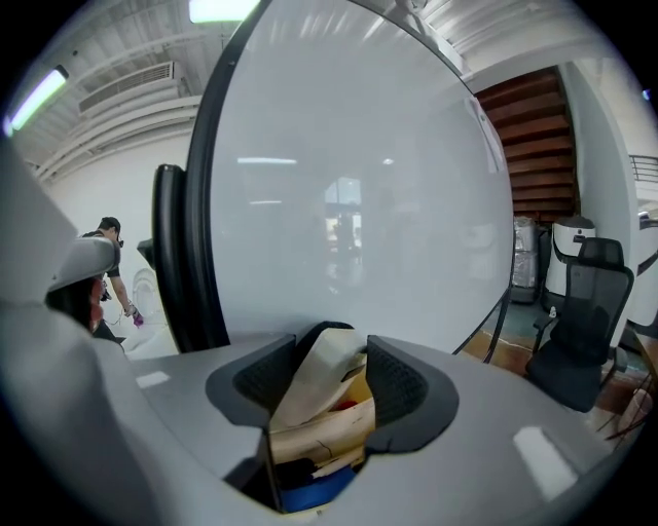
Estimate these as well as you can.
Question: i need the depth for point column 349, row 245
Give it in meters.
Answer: 0.134m

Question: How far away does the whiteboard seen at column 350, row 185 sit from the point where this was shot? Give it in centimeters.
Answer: 12.7cm

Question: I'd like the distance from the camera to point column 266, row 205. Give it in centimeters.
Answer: 10.7cm

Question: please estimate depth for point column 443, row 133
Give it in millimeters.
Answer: 188mm

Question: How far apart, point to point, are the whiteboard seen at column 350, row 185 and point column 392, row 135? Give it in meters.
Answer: 0.092m

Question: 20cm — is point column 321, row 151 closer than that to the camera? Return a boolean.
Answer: true

